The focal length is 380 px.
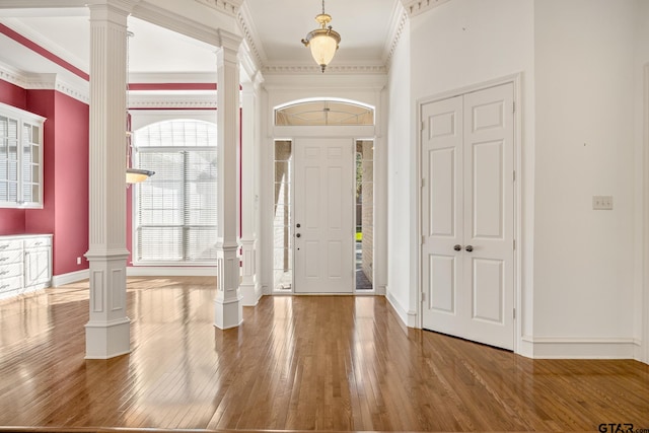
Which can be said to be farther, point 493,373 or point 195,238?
point 195,238

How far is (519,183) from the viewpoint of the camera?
3521 mm

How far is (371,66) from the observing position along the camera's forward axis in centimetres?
611

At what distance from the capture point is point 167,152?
310 inches

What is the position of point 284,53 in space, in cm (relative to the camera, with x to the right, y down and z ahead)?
(-62, -251, 583)

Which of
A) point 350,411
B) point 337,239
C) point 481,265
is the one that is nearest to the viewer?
point 350,411

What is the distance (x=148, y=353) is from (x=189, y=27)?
3.33m

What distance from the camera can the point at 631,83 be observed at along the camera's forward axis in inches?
134

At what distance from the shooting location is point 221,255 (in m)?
4.38

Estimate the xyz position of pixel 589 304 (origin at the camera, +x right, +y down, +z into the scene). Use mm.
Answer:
(2376, 791, 3398)

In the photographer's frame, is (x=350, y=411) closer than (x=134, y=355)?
Yes

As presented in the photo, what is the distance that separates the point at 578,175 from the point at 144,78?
6.81 meters

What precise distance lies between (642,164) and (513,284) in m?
1.51

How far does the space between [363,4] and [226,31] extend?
5.48 ft

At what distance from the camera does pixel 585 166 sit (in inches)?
134

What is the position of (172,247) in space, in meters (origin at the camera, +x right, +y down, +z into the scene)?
(-3.14, 0.65, 7.85)

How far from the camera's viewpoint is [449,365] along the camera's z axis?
323 centimetres

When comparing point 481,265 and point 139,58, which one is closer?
point 481,265

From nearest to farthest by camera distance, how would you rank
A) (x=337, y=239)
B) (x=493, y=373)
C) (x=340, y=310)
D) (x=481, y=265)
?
(x=493, y=373) < (x=481, y=265) < (x=340, y=310) < (x=337, y=239)

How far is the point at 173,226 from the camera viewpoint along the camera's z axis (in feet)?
25.8

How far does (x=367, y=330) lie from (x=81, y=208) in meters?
6.04

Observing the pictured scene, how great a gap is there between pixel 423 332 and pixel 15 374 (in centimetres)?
375

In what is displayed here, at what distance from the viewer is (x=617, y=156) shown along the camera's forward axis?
3.40 meters
